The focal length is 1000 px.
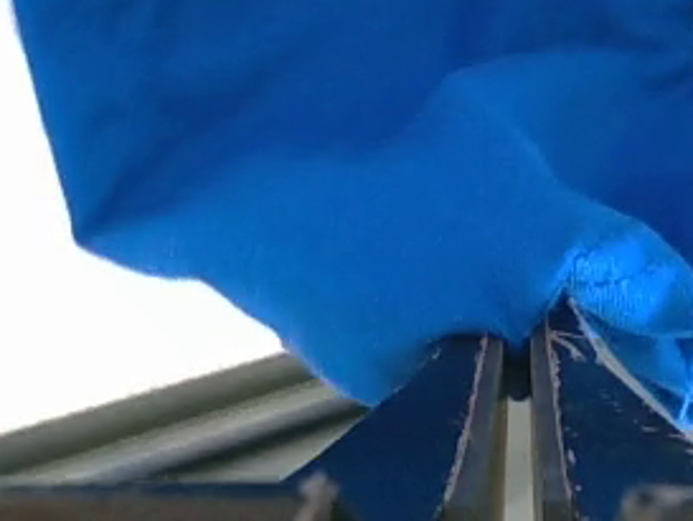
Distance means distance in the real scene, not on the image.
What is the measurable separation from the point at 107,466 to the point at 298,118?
0.115 metres

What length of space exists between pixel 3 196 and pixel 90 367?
5.4 centimetres

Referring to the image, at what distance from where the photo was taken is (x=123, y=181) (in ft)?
0.761

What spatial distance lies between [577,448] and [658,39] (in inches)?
7.21

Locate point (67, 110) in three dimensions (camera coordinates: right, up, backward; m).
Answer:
(-0.059, 0.032, -0.223)

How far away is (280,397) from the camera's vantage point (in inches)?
11.89

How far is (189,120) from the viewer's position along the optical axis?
23.0cm

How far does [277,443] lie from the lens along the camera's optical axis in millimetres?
310

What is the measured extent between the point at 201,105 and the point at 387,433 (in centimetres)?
15.2

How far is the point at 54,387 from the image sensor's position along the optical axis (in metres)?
0.268

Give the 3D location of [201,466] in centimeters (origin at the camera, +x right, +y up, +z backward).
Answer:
(-4.1, -5.9, -30.3)

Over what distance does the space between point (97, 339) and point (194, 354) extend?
2.7 centimetres

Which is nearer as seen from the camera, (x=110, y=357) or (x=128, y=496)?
(x=128, y=496)

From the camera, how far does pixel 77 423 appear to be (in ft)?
0.910

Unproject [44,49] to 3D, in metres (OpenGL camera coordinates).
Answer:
(-0.062, 0.044, -0.215)

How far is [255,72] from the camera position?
231mm

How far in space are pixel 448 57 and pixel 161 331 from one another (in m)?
0.103

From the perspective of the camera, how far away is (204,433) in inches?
11.64

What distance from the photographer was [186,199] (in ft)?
0.748
